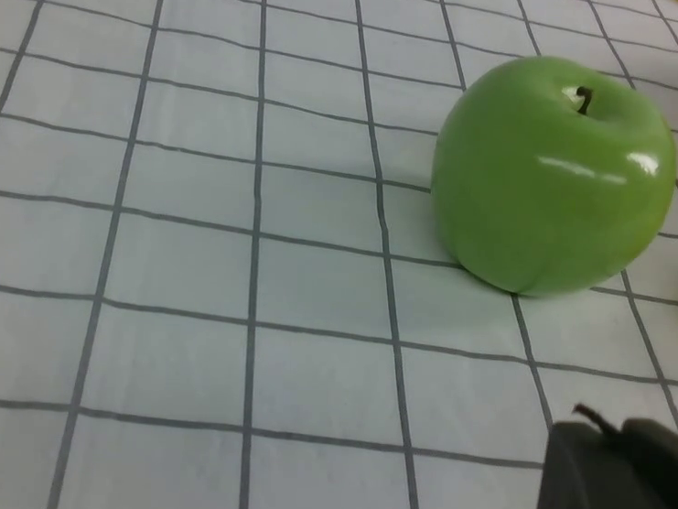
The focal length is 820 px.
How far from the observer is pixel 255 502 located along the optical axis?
0.218m

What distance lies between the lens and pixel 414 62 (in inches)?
15.62

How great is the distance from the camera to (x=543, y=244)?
271mm

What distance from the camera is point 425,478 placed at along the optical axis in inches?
9.35

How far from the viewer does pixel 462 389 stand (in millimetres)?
264

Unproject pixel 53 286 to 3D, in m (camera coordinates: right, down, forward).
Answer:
(-0.087, 0.010, 0.248)

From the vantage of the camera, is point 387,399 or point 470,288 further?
point 470,288

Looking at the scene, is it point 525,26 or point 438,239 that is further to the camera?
point 525,26

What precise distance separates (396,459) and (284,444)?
0.110ft

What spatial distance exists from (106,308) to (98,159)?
6.9cm

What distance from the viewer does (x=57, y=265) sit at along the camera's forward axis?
25.4 cm

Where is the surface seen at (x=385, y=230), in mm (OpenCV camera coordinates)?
(17, -9, 308)

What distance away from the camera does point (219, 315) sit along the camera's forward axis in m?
0.258

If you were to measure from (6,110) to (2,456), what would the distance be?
5.60 inches

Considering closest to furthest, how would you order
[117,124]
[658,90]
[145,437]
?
[145,437], [117,124], [658,90]

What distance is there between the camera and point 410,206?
0.321 m

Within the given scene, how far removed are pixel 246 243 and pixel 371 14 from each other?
18.5 centimetres

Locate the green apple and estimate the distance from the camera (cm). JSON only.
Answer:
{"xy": [554, 174], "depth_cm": 26.0}
